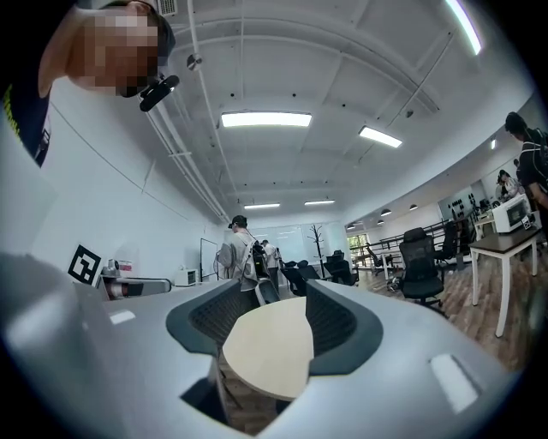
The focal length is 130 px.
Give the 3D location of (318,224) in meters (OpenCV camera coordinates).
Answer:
(1.987, 0.310, 5.520)

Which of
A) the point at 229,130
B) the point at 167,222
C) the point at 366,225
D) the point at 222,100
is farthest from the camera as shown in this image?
the point at 366,225

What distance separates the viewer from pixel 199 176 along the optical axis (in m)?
2.237

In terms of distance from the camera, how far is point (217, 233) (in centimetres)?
483.3

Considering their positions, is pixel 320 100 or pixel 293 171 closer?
pixel 320 100

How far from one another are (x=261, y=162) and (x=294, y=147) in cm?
100.4

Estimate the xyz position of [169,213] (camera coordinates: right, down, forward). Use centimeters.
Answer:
(-200.0, -6.2, 208.7)

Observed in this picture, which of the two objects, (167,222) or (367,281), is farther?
(367,281)

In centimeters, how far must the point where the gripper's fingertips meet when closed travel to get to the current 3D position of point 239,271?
135.1

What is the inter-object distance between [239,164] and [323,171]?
2.809m

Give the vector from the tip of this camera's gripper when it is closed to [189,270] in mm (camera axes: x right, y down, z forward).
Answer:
(-1453, 874, 1823)

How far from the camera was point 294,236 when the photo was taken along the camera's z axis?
5.305 metres

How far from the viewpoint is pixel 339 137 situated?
2788 millimetres

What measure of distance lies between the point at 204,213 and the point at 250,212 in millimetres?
2006

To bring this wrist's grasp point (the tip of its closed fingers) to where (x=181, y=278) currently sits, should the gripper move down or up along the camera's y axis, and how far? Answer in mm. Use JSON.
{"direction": "down", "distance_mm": 940}

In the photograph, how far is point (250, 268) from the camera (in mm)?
1239

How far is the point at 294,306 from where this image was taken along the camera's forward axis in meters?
0.919

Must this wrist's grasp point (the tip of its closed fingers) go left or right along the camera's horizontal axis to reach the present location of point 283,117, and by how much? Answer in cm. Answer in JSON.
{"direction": "right", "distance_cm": 13.8}

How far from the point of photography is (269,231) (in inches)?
207.61

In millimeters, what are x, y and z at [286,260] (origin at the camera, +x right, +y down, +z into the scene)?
(503, 1715, 5001)

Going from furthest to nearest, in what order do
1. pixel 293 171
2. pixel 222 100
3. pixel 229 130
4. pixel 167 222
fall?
1. pixel 293 171
2. pixel 229 130
3. pixel 167 222
4. pixel 222 100

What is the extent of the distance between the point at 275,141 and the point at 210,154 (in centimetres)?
168.7

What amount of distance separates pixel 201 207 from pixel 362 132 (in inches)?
170.40

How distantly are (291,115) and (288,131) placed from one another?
1.371 metres

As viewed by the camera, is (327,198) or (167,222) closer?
(167,222)

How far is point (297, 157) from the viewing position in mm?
3423

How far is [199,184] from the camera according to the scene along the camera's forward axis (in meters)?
2.619
